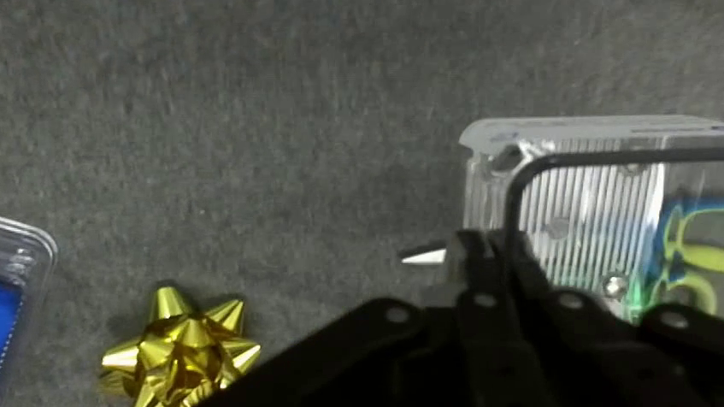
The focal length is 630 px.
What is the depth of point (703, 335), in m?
0.115
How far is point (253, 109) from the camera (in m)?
0.251
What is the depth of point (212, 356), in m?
0.272
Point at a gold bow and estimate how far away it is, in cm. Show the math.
Position in the image: (182, 362)
Edge pixels: (104, 387), (242, 309)
Span in the image = √((242 − 104)² + (387 − 309)²) = 159 px
Actual span ≈ 6.8 cm
Distance from the camera = focal length × actual span / span in the image = 630 × 6.8 / 159 = 26.9 cm
